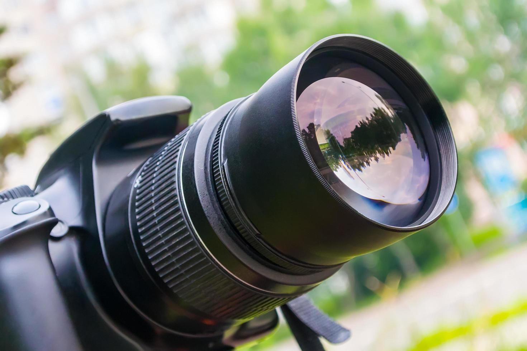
How long would the zoom ring seen at (185, 246) be if I held it up to a ruler, in m? Number only.
0.062
How long would the lens glass be if I held it up to a ruler, in m? Number only.
0.056
What is the Euclidean distance between the lens glass seen at (366, 142) and the zoom ring seen at (185, 246), in m? Number only.
0.072
Report the depth value at the lens glass. Measure in m. Number only.
0.278
